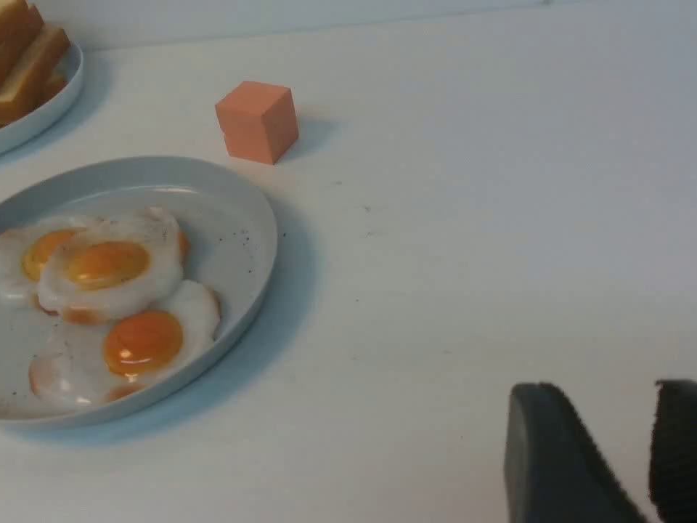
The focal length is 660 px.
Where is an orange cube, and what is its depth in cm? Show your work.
Location: (257, 120)
Edges: (249, 81), (266, 163)
Span in pixels = √((266 - 249)² + (163 - 81)²) = 84 px
Real span ≈ 5.3 cm
Distance from the camera = focal length × real span / span in pixels = 660 × 5.3 / 84 = 41.6 cm
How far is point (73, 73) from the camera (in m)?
0.511
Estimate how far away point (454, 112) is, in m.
0.432
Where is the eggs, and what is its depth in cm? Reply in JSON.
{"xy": [109, 269], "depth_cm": 32.9}
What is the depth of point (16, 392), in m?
0.302
